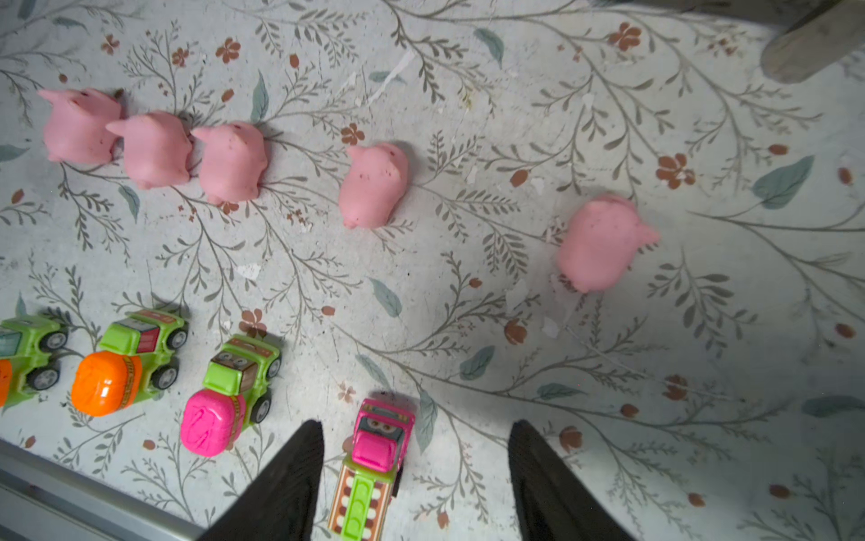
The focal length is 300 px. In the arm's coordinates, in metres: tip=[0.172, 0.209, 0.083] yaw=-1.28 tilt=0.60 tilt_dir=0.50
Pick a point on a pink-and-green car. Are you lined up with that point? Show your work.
Pink-and-green car: at (374, 469)
Where the gripper would land if it went straight down: (433, 378)
Gap right in the picture ≈ -0.025 m
Gap up in the picture ≈ -0.032 m
Picture right, in the arm's axes = (cos(yaw), sin(yaw)) = (cos(-1.28), sin(-1.28)) = (0.287, -0.958)
Picture up, in the arm's axes = (-sin(yaw), cos(yaw)) = (0.958, 0.287)
Move = gap right * picture right + gap up * picture up = -0.025 * (0.287, -0.958) + (-0.032) * (0.958, 0.287) = (-0.038, 0.015) m
Goal = tip + move = (0.172, 0.209) + (-0.038, 0.015) = (0.134, 0.224) m
Distance to move = sqrt((-0.038)^2 + 0.015^2) = 0.041 m
Lined up (within 0.02 m)? 0.041 >= 0.02, so no
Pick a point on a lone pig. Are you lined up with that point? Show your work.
Lone pig: at (601, 244)
Where the gripper would land if it went straight down: (433, 378)
Gap right in the picture ≈ 0.080 m
Gap up in the picture ≈ 0.063 m
Picture right, in the arm's axes = (cos(yaw), sin(yaw)) = (cos(-1.28), sin(-1.28)) = (0.287, -0.958)
Picture up, in the arm's axes = (-sin(yaw), cos(yaw)) = (0.958, 0.287)
Move = gap right * picture right + gap up * picture up = 0.080 * (0.287, -0.958) + 0.063 * (0.958, 0.287) = (0.083, -0.059) m
Goal = tip + move = (0.172, 0.209) + (0.083, -0.059) = (0.255, 0.150) m
Distance to move = sqrt(0.083^2 + (-0.059)^2) = 0.102 m
Lined up (within 0.02 m)? 0.102 >= 0.02, so no
